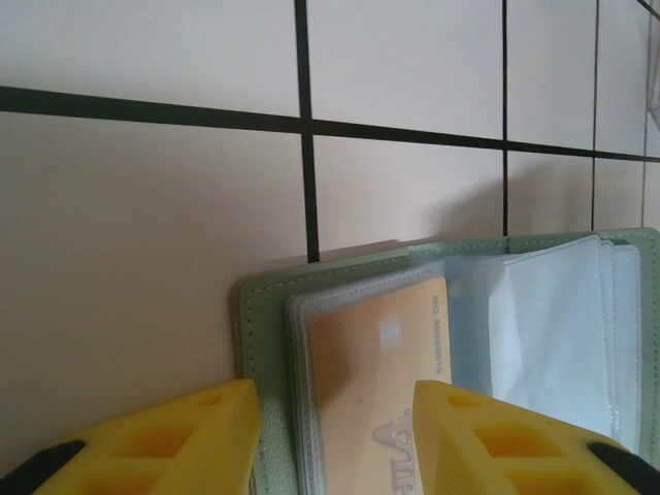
the depth at the spot at <120, 254>? (in metres) Answer in JSON. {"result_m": 0.076}
Please estimate how far the spot at <431, 263> lies from the spot at <235, 477>. (in metres) Answer in JSON. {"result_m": 0.081}
Please tell me the depth of the spot at <431, 263> as seen from the camera. (in metres) Answer in JSON. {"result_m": 0.128}
Now find how far the spot at <120, 254> is from the spot at <301, 130>. (in metres) Answer in JSON. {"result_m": 0.051}
How much distance lies between the spot at <211, 108> and the spot at <267, 190>, point to point? (in metres) Answer in JSON. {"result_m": 0.021}
Please tell me the depth of the spot at <211, 108> as seen from the camera. (in metres) Answer in JSON. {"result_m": 0.086}
How far from the camera would you say the spot at <267, 190> is? (in metres) Answer in JSON. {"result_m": 0.096}
What's the camera's distance to the spot at <301, 130>? (in metres) Answer in JSON. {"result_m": 0.101}
